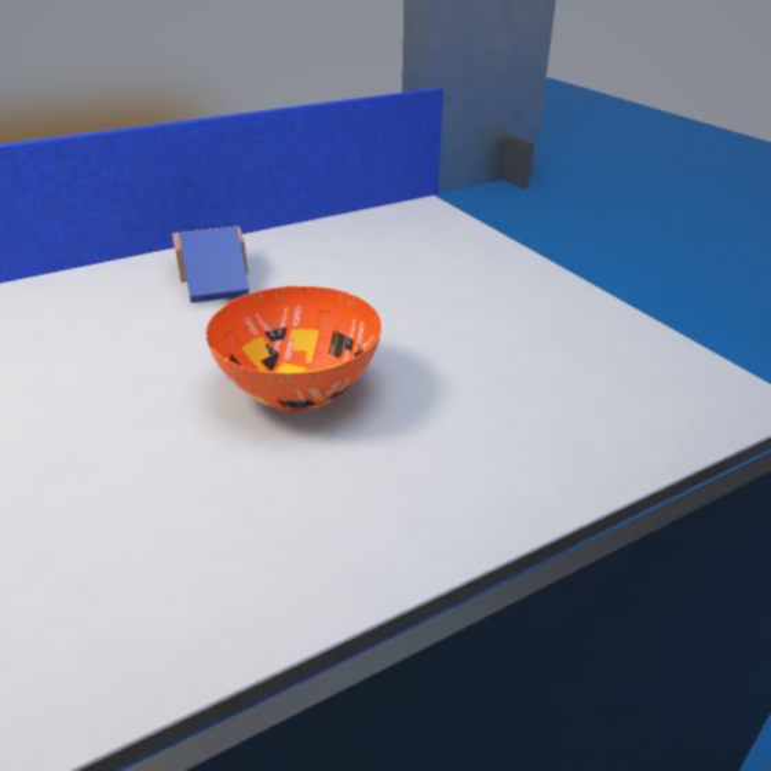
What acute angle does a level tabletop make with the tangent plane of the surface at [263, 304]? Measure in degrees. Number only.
73
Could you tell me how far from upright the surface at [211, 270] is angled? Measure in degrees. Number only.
53
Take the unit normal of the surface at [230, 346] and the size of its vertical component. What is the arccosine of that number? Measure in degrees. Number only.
60
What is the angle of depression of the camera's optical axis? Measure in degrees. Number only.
35
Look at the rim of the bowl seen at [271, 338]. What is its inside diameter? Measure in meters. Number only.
0.24
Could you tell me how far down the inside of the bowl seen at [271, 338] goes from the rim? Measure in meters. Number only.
0.10
